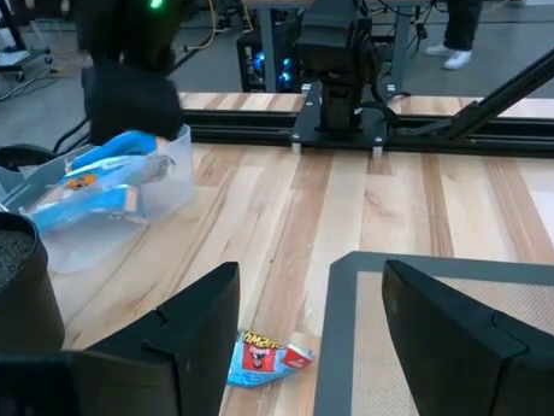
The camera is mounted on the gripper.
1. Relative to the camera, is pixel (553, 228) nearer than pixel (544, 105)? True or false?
true
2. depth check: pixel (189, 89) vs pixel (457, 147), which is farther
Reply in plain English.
Pixel (189, 89) is further.
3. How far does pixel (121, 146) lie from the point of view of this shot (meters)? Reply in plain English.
0.439 m.
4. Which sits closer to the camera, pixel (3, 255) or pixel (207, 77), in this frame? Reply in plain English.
Should be pixel (3, 255).
